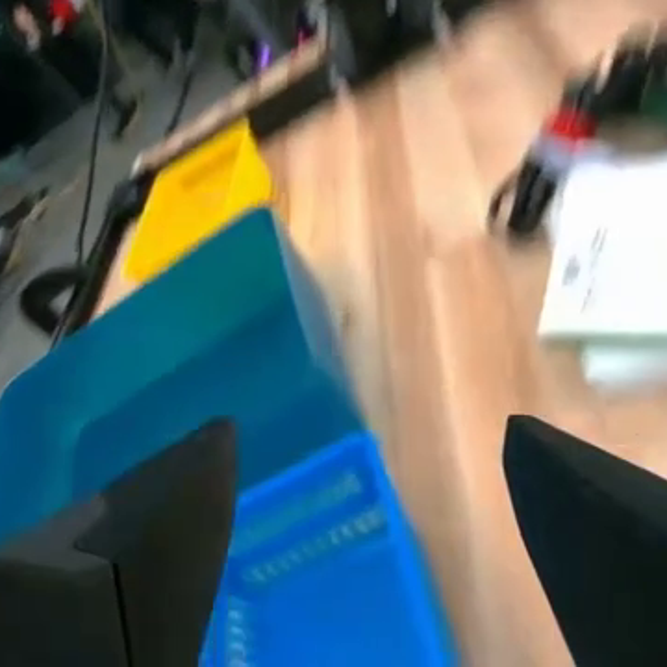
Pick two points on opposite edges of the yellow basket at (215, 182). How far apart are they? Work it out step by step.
Actual size: about 14.0 cm
Edge pixels: (131, 239), (261, 156)
Apparent size = sqrt((261 - 131)^2 + (239 - 156)^2) = 154 px
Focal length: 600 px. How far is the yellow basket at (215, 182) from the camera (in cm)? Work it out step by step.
Distance = focal length * actual size / apparent size = 600 * 14.0 / 154 = 54.5 cm
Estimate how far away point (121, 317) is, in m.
0.437
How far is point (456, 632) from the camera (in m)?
0.234
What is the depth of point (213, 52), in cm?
427.4
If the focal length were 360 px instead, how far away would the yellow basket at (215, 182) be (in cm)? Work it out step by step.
Distance = focal length * actual size / apparent size = 360 * 14.0 / 154 = 32.7 cm
